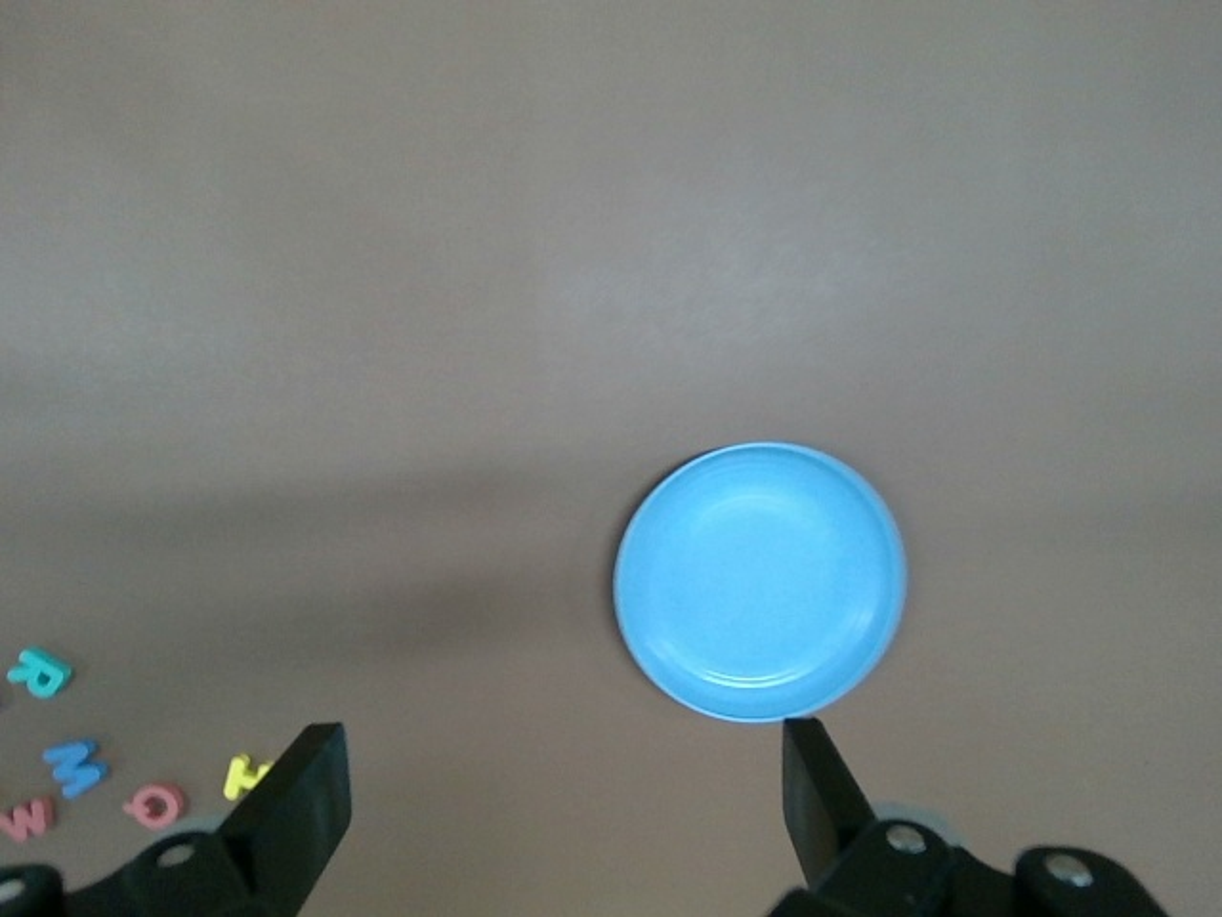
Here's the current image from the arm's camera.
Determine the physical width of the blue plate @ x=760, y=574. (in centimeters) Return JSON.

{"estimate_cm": 19.8}

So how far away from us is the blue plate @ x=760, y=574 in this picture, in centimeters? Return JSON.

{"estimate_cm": 52.4}

